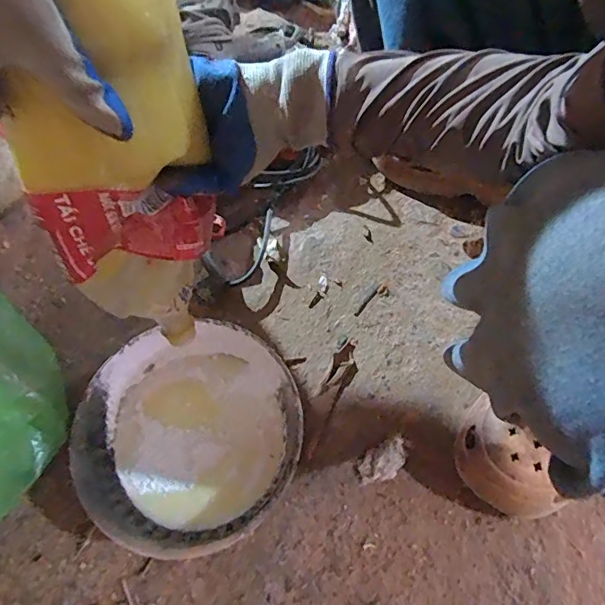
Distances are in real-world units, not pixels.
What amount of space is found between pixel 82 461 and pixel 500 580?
398 mm

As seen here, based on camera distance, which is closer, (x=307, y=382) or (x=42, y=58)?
(x=42, y=58)

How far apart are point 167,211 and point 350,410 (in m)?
0.286

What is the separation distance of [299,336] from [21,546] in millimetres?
348

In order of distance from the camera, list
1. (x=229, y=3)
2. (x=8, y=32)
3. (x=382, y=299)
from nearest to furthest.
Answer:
(x=8, y=32)
(x=382, y=299)
(x=229, y=3)

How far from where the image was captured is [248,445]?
49.7 cm

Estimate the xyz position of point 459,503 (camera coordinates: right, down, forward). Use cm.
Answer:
(15.5, 19.7, 47.9)

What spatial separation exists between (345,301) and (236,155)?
10.51 inches

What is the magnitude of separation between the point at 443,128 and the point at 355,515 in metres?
0.365

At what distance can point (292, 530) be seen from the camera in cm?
47.9

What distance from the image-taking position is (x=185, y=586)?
466 millimetres

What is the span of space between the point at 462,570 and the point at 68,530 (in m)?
0.384

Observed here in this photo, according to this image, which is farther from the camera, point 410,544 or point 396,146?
point 410,544

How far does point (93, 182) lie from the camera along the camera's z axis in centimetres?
32.2

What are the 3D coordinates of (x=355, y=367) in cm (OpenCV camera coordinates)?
(6.0, 7.3, 55.1)

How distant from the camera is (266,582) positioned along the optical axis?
18.20 inches

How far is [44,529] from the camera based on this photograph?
49.7 cm

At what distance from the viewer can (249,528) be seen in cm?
42.2

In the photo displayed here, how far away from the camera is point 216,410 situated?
20.12 inches

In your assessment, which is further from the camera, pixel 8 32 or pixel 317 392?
pixel 317 392

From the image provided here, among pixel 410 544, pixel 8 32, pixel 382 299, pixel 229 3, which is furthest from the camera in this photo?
pixel 229 3

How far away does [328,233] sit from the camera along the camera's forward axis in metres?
0.636

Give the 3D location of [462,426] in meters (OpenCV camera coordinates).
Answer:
(0.168, 0.130, 0.510)
